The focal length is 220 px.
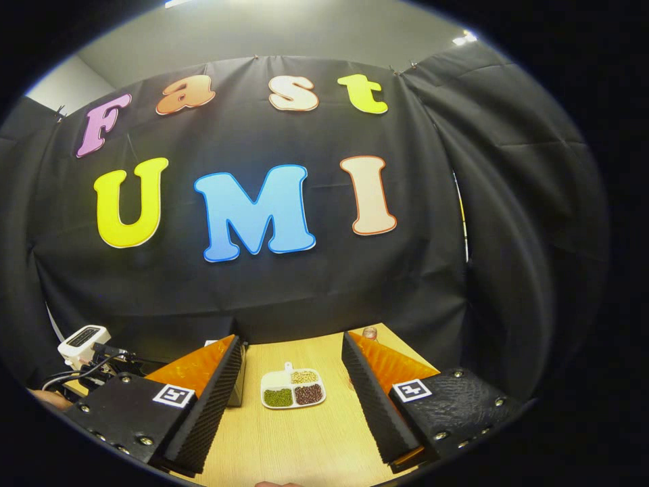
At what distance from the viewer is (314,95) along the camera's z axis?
0.66 metres

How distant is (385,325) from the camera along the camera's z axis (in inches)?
30.64

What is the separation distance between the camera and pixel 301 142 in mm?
646

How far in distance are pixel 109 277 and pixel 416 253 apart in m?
1.15

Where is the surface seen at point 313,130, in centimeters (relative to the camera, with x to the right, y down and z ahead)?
(-2.1, -43.9, 65.6)

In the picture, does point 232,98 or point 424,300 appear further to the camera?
point 424,300

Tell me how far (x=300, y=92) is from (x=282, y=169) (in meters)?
0.40

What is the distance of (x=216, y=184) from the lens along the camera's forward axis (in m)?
0.57

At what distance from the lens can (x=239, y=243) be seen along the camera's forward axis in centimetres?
61.4

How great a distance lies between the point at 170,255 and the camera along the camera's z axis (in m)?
0.55

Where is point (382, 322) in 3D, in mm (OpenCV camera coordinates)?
(239, 340, 775)

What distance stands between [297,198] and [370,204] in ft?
0.83

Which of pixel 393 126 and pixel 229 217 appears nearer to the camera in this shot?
pixel 229 217

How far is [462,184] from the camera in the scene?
0.76 metres

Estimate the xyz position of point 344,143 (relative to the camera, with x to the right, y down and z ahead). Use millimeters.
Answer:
(84, -395, 690)

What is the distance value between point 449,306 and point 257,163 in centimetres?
99.4

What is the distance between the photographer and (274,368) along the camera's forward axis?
0.52 meters

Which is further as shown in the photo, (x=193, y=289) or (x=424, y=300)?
(x=424, y=300)

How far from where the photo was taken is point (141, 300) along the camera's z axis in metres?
0.51

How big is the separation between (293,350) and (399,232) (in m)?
0.59

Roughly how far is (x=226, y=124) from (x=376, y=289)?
83.4 cm
